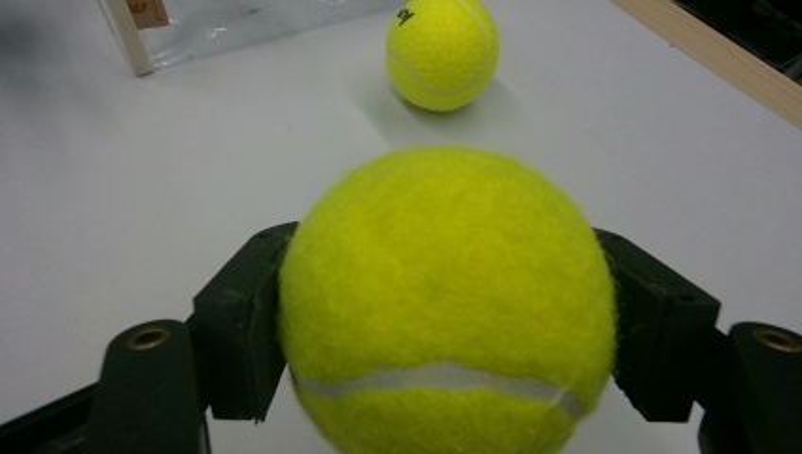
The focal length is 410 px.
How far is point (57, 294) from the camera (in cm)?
18.4
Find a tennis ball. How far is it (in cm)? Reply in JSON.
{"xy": [447, 313], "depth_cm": 6.1}
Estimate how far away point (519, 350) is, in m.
0.060
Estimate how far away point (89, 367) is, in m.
0.170
